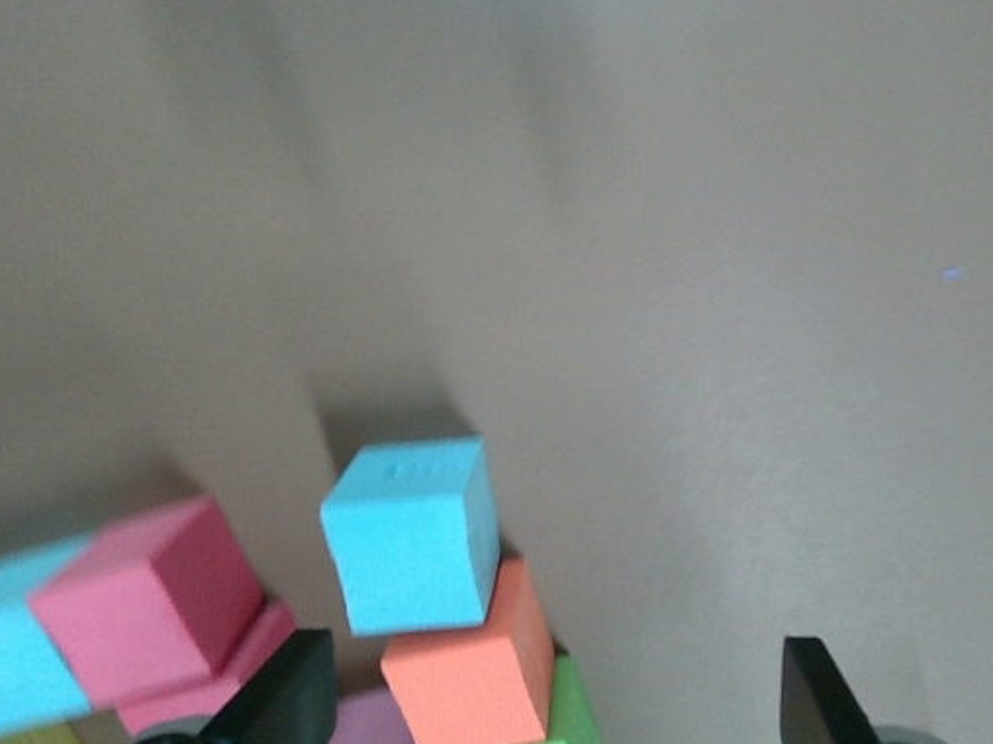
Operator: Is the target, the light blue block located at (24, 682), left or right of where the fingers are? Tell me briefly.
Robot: Left for the light blue block located at (24, 682).
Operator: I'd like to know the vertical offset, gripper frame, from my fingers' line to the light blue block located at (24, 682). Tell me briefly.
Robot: 8.2 cm down relative to the gripper axis.
